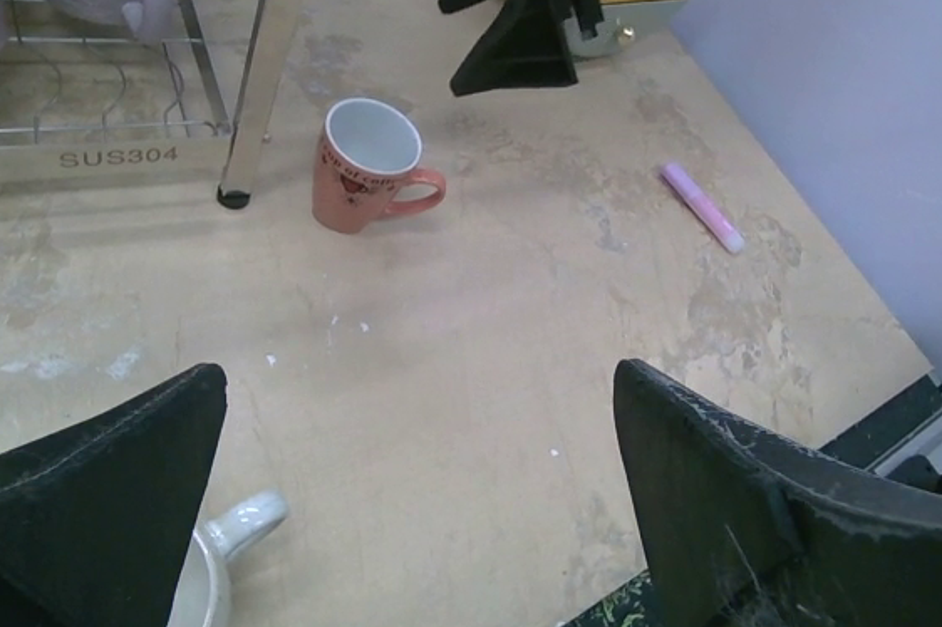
Out of the cup at column 347, row 163 and the handle at column 253, row 518, which one is the farther away?
1. the handle
2. the cup
Answer: 2
Set the gripper width for the handle at column 253, row 518: how wide is it? In cm, please. Roughly is fine.
Answer: 2 centimetres
What is the true 3D distance from the handle at column 253, row 518 to the cup at column 347, row 163?
1. 11 centimetres
2. 23 centimetres
Answer: 2
Looking at this picture, how long is the handle at column 253, row 518?
1. 4 centimetres
2. 2 centimetres
Answer: 1
